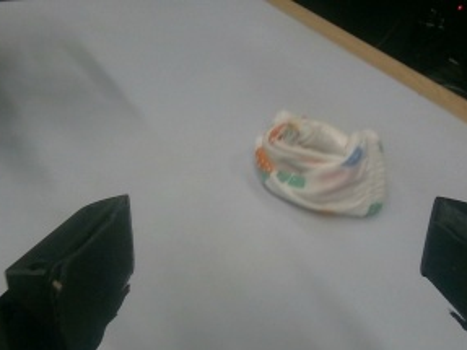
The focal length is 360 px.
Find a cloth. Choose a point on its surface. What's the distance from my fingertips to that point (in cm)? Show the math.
Where the fingertips would meet: at (269, 215), depth ≈ 11.2 cm
Cloth: at (319, 165), depth ≈ 25.9 cm
Ahead = object depth − fingertip depth = 25.9 − 11.2 = 14.7 cm
Right of the fingertips ≈ 4.8 cm
Down from the fingertips ≈ -2.8 cm
Total distance = √(ahead² + right² + down²) = √(14.7² + 4.8² + (-2.8)²) = 15.7 cm
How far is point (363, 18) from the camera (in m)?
1.508
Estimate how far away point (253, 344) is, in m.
0.201
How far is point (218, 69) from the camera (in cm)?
40.6
